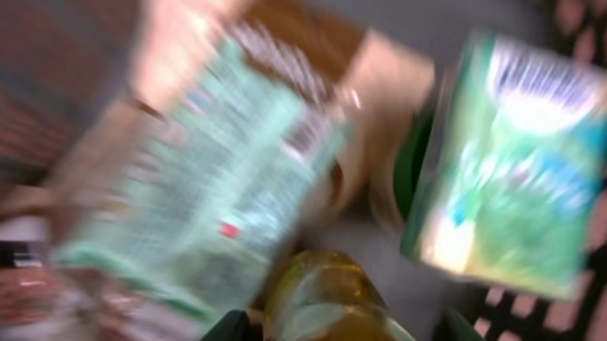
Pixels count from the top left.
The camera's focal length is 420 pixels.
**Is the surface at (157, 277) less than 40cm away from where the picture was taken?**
yes

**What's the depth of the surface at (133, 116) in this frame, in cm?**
around 20.5cm

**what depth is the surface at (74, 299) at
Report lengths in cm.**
around 20.2cm

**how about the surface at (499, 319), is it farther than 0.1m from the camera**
yes

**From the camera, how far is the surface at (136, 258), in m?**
around 0.163m

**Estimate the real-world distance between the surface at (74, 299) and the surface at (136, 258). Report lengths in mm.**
around 65mm

